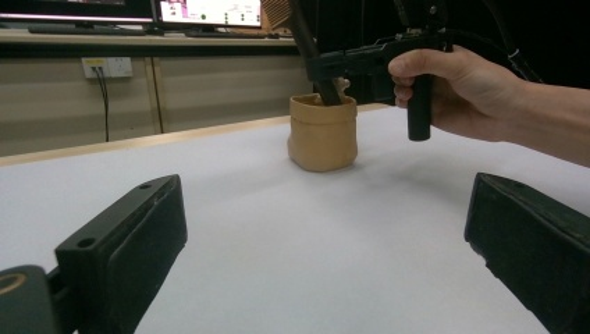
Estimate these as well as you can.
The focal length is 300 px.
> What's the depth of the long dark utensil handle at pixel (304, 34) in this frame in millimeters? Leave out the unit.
306
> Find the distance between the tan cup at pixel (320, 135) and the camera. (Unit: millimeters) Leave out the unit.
328
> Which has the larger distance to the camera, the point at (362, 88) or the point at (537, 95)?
point at (362, 88)
